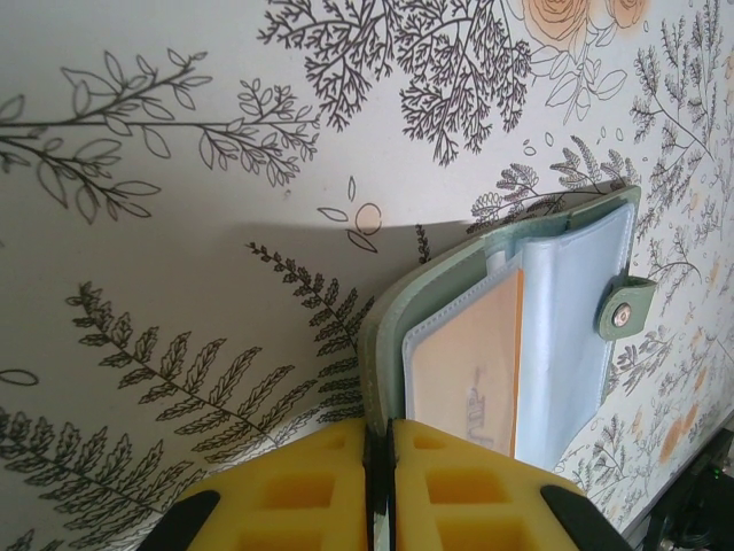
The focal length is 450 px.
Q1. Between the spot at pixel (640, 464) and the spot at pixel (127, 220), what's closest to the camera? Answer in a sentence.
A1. Checking the spot at pixel (640, 464) against the spot at pixel (127, 220), the one with less depth is the spot at pixel (127, 220).

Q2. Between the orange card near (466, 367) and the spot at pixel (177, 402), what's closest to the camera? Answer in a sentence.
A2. Checking the orange card near (466, 367) against the spot at pixel (177, 402), the one with less depth is the spot at pixel (177, 402).

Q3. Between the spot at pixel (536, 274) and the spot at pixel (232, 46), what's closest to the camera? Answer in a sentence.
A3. Checking the spot at pixel (536, 274) against the spot at pixel (232, 46), the one with less depth is the spot at pixel (232, 46).

